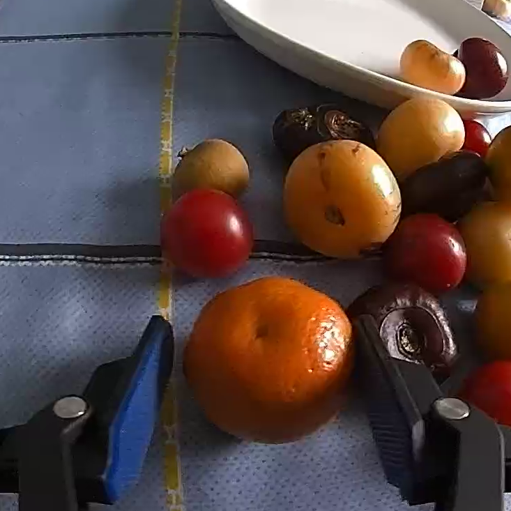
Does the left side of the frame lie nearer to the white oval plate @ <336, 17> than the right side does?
no
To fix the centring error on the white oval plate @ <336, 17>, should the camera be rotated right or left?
right
